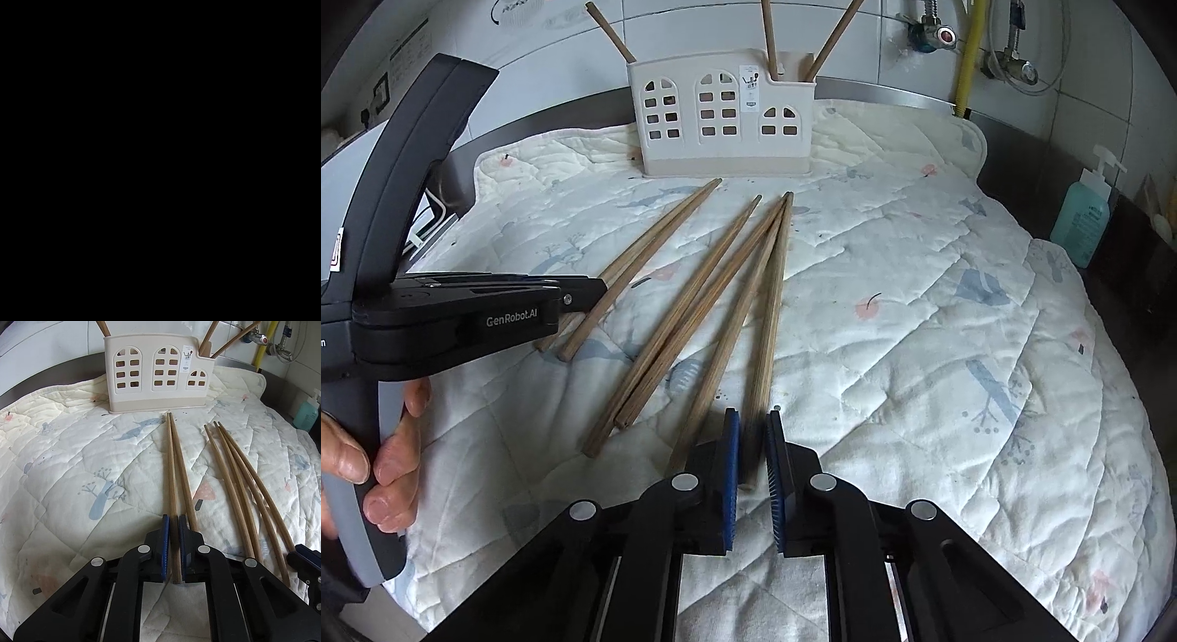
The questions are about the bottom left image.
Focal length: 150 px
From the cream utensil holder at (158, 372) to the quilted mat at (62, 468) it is 20 cm.
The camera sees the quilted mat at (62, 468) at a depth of 16 cm.
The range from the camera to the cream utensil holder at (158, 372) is 20 cm.
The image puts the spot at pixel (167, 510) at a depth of 13 cm.
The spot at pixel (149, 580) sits 7 cm from the camera.
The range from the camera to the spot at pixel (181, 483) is 15 cm.
